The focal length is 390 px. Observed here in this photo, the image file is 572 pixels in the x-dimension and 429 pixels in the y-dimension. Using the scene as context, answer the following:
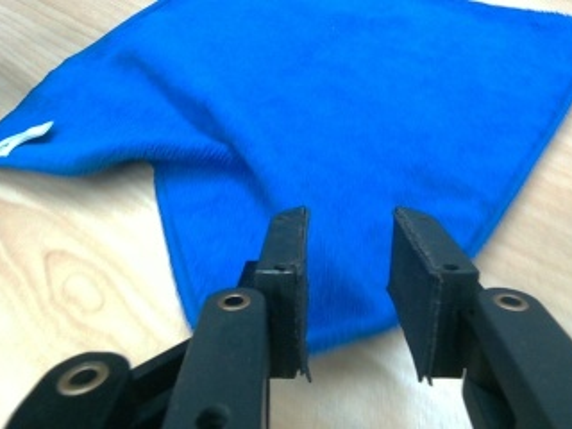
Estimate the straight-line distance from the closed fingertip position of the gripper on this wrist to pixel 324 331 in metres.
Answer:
0.047

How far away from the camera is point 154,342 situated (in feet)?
0.514

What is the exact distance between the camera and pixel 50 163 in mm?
207

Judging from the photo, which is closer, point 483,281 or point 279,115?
point 483,281

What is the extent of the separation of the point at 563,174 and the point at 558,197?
0.015 m

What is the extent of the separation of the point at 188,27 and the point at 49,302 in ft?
0.685

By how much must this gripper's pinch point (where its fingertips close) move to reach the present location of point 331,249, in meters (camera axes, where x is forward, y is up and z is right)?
(0.050, -0.008, 0.001)

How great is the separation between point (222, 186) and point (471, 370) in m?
0.149

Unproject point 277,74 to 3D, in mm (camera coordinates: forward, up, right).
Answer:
(243, 87, -5)

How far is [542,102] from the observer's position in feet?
0.650

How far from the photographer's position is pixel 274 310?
0.244ft

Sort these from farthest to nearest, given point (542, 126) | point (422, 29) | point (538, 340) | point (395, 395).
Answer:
point (422, 29) → point (542, 126) → point (395, 395) → point (538, 340)

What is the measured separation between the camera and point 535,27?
232mm

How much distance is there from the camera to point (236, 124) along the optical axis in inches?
7.93

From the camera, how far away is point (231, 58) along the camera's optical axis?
0.850 ft

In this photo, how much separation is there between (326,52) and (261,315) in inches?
8.71

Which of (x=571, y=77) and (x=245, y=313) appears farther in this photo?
(x=571, y=77)

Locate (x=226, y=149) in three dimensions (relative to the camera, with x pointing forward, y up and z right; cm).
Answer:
(20.0, 3.3, -3.0)

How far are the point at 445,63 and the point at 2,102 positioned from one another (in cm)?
28.8

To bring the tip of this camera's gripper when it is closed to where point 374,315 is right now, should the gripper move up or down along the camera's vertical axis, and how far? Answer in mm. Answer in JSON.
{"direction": "down", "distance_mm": 31}

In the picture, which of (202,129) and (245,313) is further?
(202,129)

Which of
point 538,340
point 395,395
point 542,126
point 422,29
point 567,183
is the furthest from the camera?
point 422,29

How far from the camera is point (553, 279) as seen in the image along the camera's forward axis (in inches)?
5.68

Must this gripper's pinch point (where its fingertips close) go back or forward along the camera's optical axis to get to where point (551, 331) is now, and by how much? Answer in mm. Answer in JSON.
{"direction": "back", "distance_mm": 54}

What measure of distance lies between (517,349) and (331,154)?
0.496 feet

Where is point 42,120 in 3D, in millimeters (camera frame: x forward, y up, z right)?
(244, 56, -146)

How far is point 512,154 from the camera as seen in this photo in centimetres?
18.2
